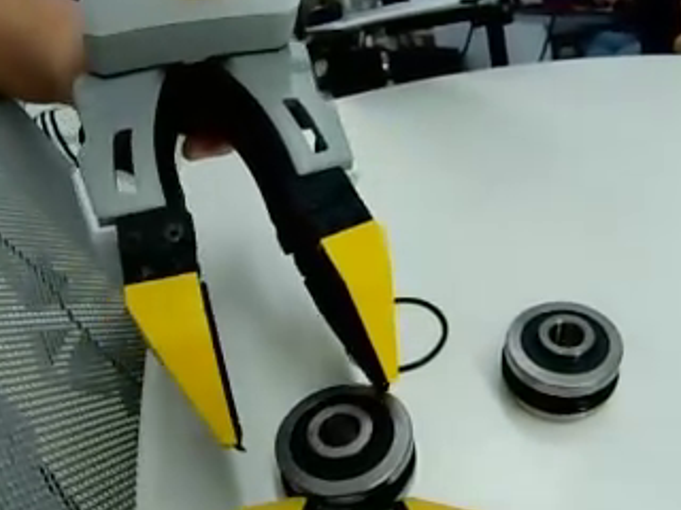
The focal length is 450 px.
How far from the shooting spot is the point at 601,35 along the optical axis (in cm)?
156.4

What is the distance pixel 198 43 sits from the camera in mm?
138

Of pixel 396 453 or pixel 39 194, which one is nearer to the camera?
pixel 396 453

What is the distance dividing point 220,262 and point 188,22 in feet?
0.532

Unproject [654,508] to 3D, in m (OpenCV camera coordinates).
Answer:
(0.092, 0.074, 0.093)

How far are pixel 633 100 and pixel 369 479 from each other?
50.3cm

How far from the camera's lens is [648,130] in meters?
0.333

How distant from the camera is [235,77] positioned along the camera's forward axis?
0.149 m

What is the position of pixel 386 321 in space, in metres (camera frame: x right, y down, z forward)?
(0.013, 0.020, 0.131)

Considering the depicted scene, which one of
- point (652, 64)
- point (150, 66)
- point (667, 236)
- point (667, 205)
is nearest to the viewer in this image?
point (150, 66)

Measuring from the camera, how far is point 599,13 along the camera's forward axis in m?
1.553

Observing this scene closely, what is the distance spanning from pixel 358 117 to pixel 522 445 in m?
0.416

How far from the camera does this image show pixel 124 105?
0.434 feet

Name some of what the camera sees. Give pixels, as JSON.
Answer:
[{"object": "loose rubber ring", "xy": [443, 338]}]

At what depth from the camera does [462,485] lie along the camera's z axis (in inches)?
4.74

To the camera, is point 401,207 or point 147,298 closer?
point 147,298

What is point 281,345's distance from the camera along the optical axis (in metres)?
0.192

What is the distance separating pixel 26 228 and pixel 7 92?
0.096m
